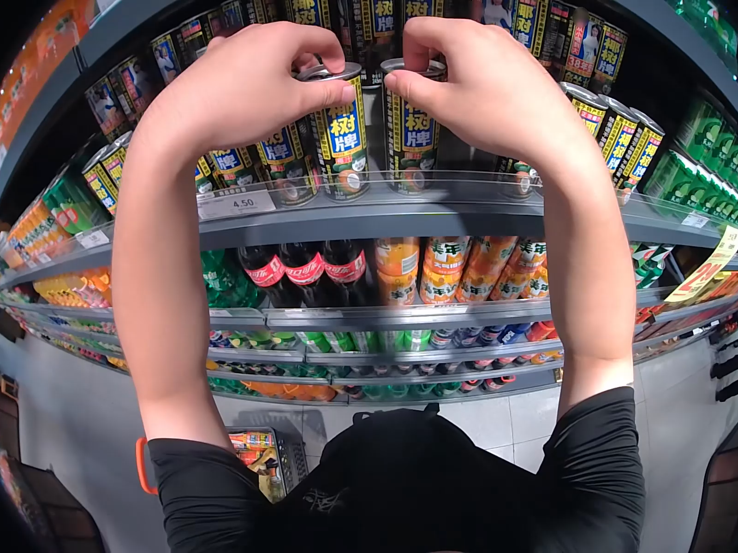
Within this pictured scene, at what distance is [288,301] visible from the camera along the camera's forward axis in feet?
1.642

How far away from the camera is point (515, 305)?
0.497m

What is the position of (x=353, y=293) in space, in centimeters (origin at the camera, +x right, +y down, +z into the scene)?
(-2.6, 2.8, 48.0)

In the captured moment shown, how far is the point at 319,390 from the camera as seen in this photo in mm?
1223

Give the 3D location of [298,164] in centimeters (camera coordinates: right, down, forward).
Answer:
(-6.8, -10.7, 24.9)

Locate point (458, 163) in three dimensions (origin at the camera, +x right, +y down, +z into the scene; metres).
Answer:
(0.107, -0.138, 0.311)

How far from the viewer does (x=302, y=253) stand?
393 millimetres

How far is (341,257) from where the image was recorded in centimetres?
39.3

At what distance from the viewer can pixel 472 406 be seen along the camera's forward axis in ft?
4.684

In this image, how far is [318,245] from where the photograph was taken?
38.9 cm

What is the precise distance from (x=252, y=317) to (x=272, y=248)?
0.207 m

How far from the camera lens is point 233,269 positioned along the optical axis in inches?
17.95

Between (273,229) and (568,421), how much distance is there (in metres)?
0.369

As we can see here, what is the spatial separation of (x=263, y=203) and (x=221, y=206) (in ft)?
0.175

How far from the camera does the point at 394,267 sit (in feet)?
1.303

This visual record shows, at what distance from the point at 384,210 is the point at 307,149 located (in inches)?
3.87
